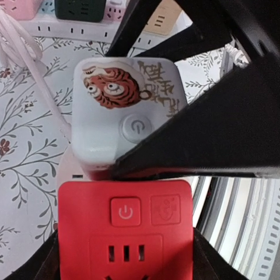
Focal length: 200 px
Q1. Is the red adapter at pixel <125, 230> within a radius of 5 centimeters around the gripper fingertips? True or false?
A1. True.

